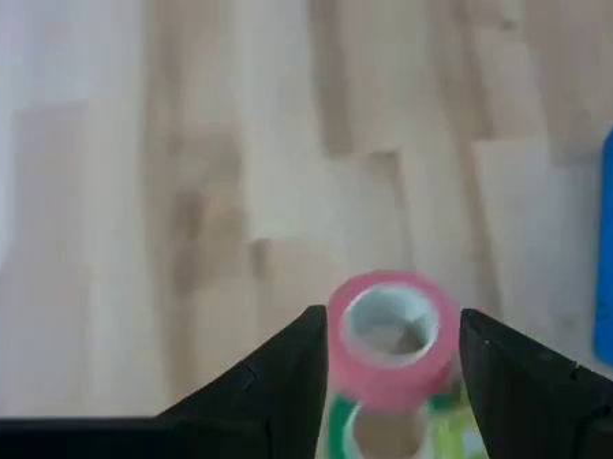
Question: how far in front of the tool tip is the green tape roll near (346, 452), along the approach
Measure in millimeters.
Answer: 82

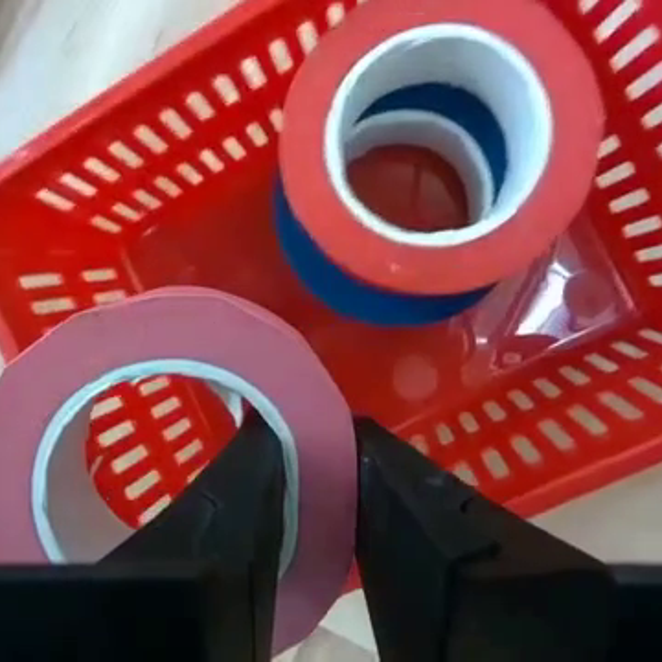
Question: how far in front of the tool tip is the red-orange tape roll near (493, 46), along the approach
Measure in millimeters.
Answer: 33

